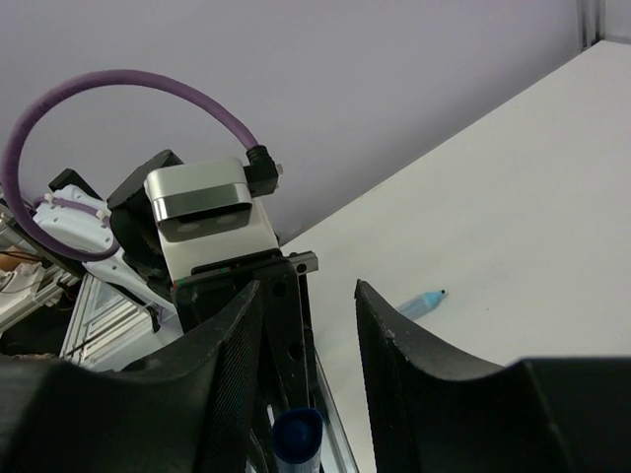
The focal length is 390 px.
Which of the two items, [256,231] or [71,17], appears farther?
[71,17]

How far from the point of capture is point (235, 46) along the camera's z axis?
0.597 meters

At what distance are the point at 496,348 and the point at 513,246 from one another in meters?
0.146

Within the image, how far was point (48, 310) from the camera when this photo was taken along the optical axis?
1.162 meters

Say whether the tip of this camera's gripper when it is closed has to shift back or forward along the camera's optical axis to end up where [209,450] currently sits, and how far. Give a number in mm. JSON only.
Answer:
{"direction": "back", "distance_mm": 78}

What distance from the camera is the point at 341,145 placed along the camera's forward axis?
2.426 feet

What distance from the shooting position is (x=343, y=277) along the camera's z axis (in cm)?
62.1

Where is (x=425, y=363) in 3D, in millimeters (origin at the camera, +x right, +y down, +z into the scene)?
(22, 24, 74)

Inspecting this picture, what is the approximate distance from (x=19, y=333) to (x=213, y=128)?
1.032 metres

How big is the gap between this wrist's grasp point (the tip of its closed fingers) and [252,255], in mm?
65

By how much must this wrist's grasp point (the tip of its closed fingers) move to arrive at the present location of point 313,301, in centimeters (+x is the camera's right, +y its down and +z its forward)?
(0.1, 8.1, 47.1)

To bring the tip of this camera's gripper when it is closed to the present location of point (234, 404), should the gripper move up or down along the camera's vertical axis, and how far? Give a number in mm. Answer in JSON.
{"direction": "down", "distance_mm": 19}

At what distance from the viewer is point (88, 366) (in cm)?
80.5

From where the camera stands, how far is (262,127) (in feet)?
2.232

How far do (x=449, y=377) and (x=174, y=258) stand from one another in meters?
0.162

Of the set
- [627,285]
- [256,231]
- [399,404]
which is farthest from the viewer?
[627,285]

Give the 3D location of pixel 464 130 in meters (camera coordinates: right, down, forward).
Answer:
(0.282, -0.200, 0.716)

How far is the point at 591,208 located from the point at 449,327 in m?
0.238

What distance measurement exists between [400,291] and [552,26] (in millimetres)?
593

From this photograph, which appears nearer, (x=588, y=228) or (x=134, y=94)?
(x=588, y=228)

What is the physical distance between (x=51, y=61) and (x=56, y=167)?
0.169 metres

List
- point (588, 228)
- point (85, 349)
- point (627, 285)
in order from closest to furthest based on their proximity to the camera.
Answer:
point (627, 285) < point (588, 228) < point (85, 349)

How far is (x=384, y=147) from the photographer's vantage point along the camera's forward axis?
766 millimetres

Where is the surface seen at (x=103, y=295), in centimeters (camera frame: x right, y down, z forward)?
(-54.4, 14.9, 98.8)

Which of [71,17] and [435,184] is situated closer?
[71,17]

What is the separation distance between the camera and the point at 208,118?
2.128ft

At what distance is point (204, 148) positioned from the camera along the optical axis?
0.678 m
